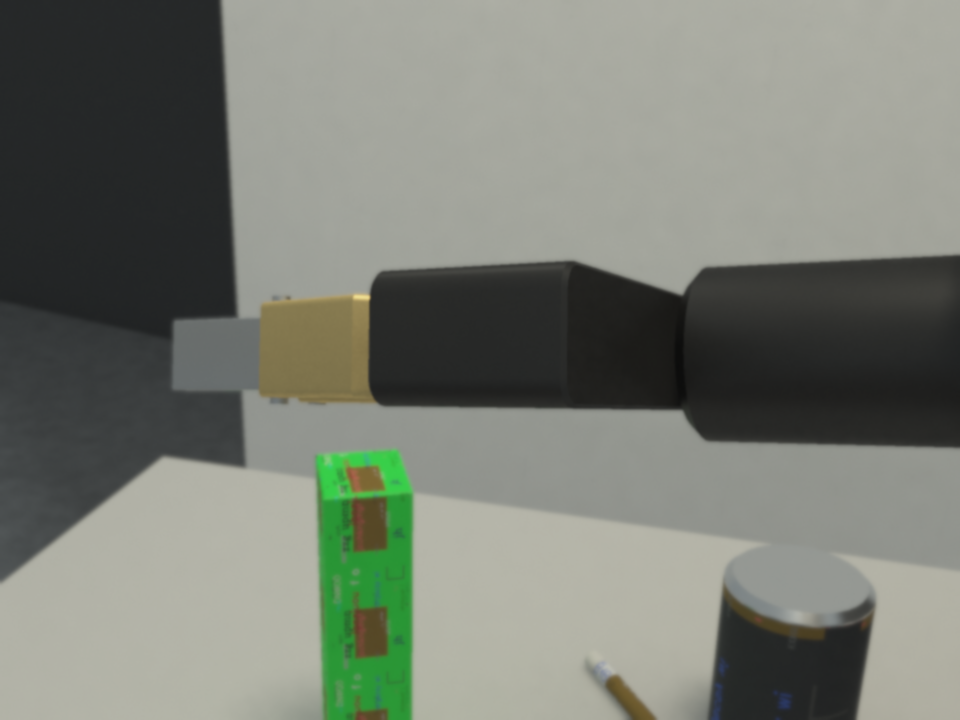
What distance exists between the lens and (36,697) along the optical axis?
627 mm

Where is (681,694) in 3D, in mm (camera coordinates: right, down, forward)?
(116, 193, 643)

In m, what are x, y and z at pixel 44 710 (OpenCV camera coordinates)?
(-0.241, 0.194, 0.616)

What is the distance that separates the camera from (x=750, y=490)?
0.984 m

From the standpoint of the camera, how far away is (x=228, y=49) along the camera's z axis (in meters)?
0.976

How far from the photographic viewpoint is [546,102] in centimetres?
92.0

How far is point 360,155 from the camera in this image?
977mm

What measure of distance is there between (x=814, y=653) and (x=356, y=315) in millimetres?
375

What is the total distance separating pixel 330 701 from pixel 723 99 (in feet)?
1.899

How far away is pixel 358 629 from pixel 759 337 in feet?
1.070

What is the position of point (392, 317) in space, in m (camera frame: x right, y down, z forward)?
(-0.016, -0.008, 0.206)

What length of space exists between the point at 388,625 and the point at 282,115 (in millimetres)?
595

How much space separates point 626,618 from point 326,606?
0.903 ft

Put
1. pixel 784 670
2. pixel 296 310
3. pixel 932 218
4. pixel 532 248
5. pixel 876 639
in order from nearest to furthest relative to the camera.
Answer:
pixel 296 310 → pixel 784 670 → pixel 876 639 → pixel 932 218 → pixel 532 248

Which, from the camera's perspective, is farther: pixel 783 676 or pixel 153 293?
pixel 153 293

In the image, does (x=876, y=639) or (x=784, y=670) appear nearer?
(x=784, y=670)

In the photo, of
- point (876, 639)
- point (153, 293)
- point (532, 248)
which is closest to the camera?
point (876, 639)

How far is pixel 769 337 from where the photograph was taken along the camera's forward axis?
23.1 centimetres

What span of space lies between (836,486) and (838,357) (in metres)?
0.783

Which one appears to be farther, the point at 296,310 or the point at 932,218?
the point at 932,218

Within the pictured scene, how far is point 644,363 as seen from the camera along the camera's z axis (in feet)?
0.741

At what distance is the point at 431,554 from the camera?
0.787 m

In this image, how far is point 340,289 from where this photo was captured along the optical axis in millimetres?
1024
